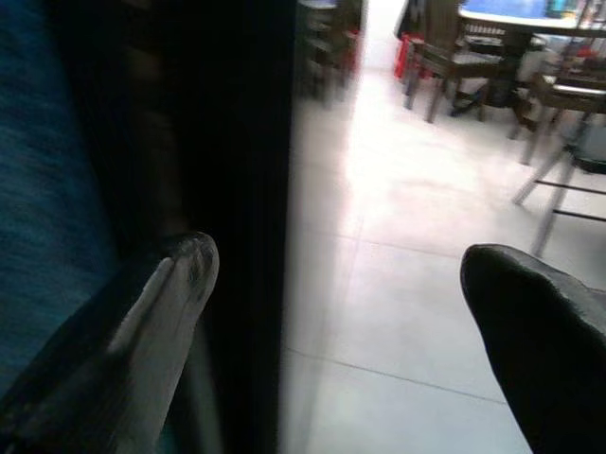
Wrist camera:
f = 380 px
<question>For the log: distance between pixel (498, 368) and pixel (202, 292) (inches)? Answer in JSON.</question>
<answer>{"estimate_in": 2.8}</answer>
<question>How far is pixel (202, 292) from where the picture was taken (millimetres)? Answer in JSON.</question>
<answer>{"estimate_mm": 92}</answer>
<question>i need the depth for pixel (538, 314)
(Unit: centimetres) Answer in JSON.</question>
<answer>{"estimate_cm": 7.3}</answer>
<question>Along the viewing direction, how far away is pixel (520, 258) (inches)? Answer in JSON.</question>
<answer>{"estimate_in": 3.3}</answer>
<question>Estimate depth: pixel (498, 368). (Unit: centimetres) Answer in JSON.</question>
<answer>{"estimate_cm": 8.7}</answer>
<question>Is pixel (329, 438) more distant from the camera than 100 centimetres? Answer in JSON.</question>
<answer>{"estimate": false}</answer>
